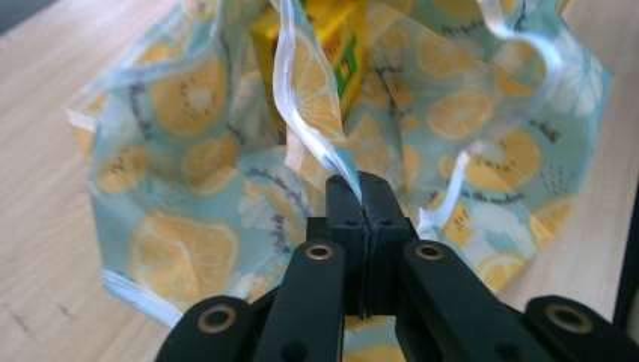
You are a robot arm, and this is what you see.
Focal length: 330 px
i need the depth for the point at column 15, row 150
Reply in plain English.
I'd estimate 280 mm.
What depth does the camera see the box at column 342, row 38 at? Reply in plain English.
Depth: 197 mm.
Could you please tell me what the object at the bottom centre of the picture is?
It is a black gripper with jointed fingers.
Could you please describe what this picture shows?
A black robotic gripper is holding the edge of an open, light blue bag with a yellow citrus pattern, which has a yellow package inside and rests on a light wood-look surface.
